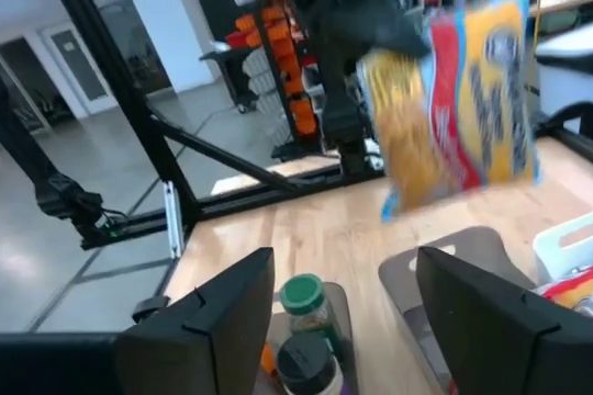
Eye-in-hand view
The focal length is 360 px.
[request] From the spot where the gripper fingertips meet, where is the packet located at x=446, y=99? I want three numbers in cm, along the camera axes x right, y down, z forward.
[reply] (7.6, -8.2, 11.5)
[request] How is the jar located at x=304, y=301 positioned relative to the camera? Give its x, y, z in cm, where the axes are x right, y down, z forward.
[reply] (-0.5, 9.6, 33.5)
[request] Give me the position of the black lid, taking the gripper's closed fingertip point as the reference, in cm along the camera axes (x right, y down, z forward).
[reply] (-1.5, 10.7, 17.2)
